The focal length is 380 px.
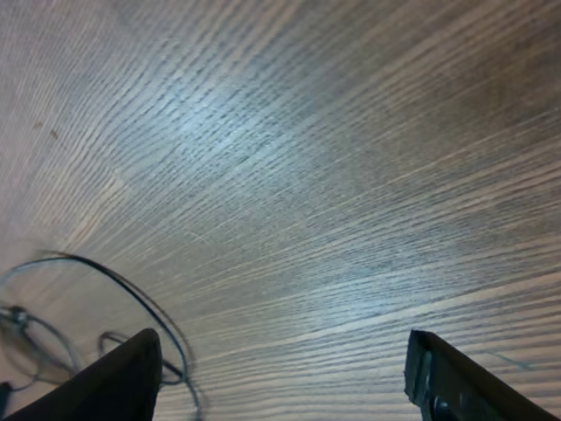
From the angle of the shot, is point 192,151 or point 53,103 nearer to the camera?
point 192,151

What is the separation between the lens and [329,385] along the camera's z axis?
0.725 ft

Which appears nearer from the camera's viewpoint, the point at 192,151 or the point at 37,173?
the point at 192,151

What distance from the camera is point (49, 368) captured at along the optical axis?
469mm

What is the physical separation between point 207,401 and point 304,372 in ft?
0.42

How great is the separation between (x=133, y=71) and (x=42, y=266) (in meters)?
0.23

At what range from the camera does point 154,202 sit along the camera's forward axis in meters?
0.21

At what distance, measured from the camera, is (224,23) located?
0.442 feet

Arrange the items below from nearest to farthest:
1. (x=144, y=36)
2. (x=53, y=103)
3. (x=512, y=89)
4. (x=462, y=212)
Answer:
(x=512, y=89) → (x=462, y=212) → (x=144, y=36) → (x=53, y=103)

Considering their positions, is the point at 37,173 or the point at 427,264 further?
the point at 37,173

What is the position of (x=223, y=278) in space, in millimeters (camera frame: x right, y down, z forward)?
(-31, 38, 213)

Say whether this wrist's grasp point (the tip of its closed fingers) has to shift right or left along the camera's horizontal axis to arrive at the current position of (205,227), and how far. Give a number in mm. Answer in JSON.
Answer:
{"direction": "left", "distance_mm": 41}

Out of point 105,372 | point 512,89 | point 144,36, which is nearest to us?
point 105,372

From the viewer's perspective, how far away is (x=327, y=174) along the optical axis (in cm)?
14.8

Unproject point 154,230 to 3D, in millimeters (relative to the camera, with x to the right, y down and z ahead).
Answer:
(-72, 12, 218)

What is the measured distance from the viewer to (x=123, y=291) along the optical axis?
275mm

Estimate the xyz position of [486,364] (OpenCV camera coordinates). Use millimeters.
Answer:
(89, 66, 160)

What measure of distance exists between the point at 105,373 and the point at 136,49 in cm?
13.4

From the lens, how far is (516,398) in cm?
6.1

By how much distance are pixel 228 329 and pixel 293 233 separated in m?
0.10

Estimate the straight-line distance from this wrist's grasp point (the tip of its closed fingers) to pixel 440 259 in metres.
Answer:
0.08

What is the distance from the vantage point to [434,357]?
3.19 inches

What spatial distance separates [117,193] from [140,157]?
0.123 feet

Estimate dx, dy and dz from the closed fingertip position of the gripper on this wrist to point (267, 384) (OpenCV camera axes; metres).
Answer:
(-0.011, 0.081, 0.157)

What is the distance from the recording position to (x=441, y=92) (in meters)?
0.11

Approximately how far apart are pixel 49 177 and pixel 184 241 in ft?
0.34

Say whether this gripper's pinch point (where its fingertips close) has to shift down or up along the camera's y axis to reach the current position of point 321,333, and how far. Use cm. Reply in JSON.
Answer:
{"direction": "down", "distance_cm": 3.0}
